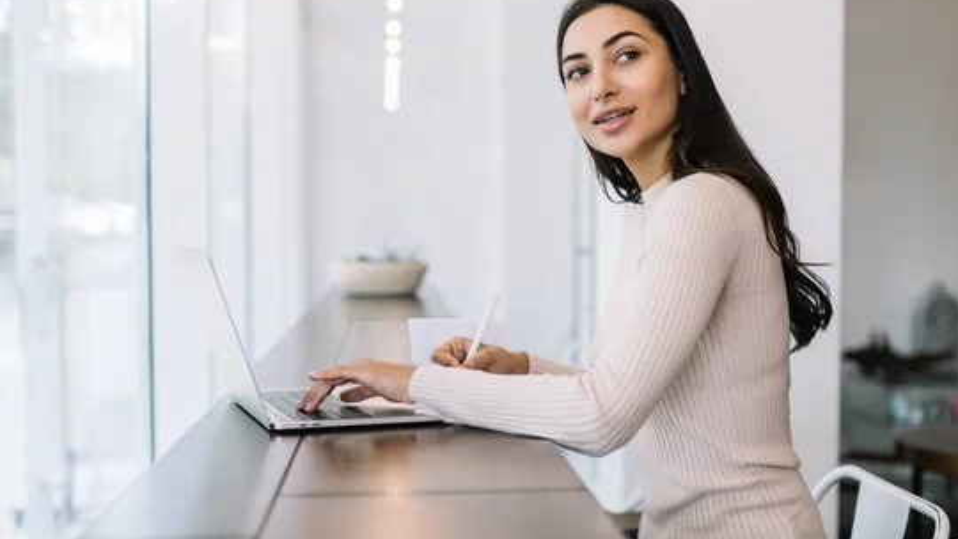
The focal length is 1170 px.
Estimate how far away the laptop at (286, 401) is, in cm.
156.9
